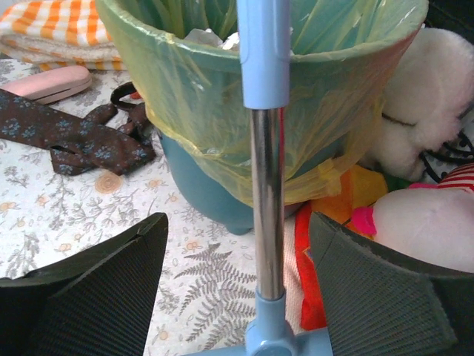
Question: Find the blue handle in the camera frame (x forward, y left, z up) and report its coordinates in mm.
Answer: (123, -11, 70)

Question: Determine where the shiny metal shaft lies with respect to the gripper's fingertips, reporting x, y, z in mm with camera axes x forward, y left, z up.
Answer: (-6, -15, 48)

